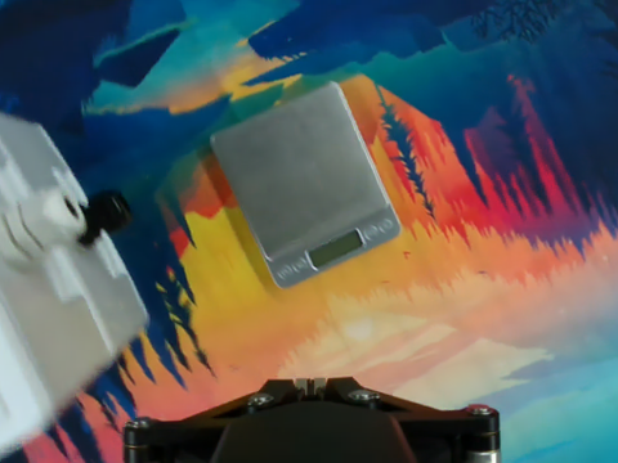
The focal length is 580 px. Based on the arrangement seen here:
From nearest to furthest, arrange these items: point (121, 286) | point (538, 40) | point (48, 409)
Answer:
point (48, 409)
point (121, 286)
point (538, 40)

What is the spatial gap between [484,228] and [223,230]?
18.6 centimetres

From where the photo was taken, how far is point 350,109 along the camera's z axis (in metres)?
0.407

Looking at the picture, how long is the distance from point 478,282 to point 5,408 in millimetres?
308

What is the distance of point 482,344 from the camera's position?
1.380ft

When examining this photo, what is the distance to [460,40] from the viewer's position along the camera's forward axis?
406 millimetres

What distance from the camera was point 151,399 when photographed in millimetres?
412

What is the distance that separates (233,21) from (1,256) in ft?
0.760

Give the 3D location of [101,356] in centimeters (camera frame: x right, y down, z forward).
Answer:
(-10.7, 6.5, 30.1)

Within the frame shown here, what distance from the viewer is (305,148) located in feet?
1.300

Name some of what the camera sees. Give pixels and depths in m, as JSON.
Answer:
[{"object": "handle", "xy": [31, 221], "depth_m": 0.250}]

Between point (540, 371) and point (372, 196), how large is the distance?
180 mm

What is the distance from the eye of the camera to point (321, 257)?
402 millimetres

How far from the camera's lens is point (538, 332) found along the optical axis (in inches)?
16.60

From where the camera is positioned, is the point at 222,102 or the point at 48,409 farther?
the point at 222,102

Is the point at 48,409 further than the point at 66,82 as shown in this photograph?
No

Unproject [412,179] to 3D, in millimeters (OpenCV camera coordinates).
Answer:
(73, -37, 411)

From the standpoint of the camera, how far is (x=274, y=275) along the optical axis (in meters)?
0.402
